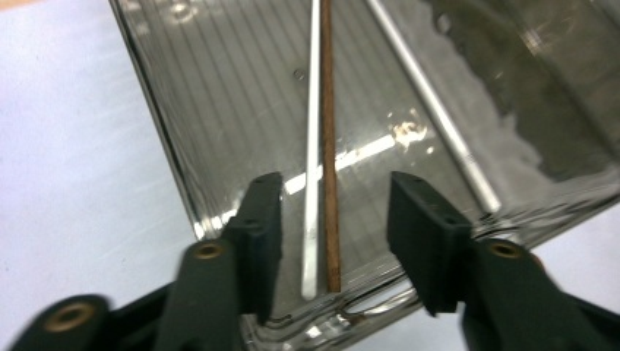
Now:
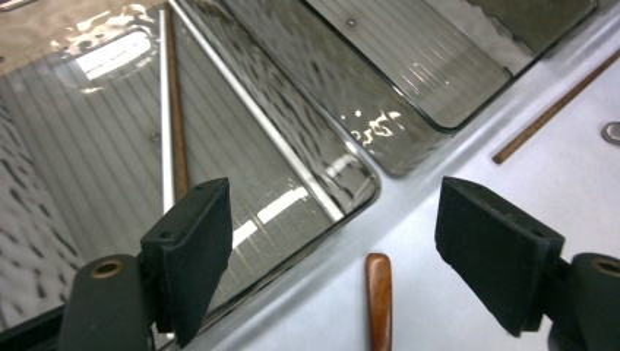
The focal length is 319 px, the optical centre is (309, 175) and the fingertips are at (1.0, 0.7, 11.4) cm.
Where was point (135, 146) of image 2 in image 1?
[276, 80]
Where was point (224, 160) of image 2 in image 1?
[369, 114]
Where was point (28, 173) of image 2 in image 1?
[162, 86]
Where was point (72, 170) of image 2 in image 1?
[206, 92]
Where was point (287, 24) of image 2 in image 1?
out of view
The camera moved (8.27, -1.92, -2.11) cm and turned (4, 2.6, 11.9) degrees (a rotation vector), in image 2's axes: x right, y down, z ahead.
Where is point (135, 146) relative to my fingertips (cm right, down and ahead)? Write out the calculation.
Match in image 1: (276, 80)
Lens distortion: small
With the camera's turn undone = (276, 80) rotated by (-4, -2.6, -11.9) degrees = (246, 113)
Shift in x = 246 - 135 = 111 px
Pixels from centre = 246 - 309 = -63 px
Depth = (focal length · move right - pixels from centre · move ahead) / shift = (319 · 8.27 - (-63) · (-2.11)) / 111 = (2638.13 - 132.93) / 111 = 2505.2 / 111 = 22.6 cm
Right of the camera ≈ -12.5 cm
Down from the camera ≈ -2.1 cm
From the fingertips = (right, down, depth) - fingertips = (-12.5, -2.1, 22.6) - (1.0, 0.7, 11.4) = (-13.5, -2.8, 11.2) cm
Between the fingers? no
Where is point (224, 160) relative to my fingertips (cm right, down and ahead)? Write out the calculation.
Match in image 1: (369, 114)
Lens distortion: small
With the camera's turn undone = (369, 114) rotated by (-4, -2.6, -11.9) degrees = (342, 128)
Shift in x = 342 - 224 = 118 px
Pixels from centre = 342 - 309 = 33 px
Depth = (focal length · move right - pixels from centre · move ahead) / shift = (319 · 8.27 - 33 · (-2.11)) / 118 = (2638.13 - (-69.63)) / 118 = 2707.76 / 118 = 22.9 cm
Right of the camera = (x - centre x) · depth / focal length = (224 - 309) · 22.9 / 319 = -6.1 cm
Down from the camera = (y - centre y) · depth / focal length = (160 - 175) · 22.9 / 319 = -1.1 cm
From the fingertips = (right, down, depth) - fingertips = (-6.1, -1.1, 22.9) - (1.0, 0.7, 11.4) = (-7.1, -1.8, 11.5) cm
Between the fingers? no
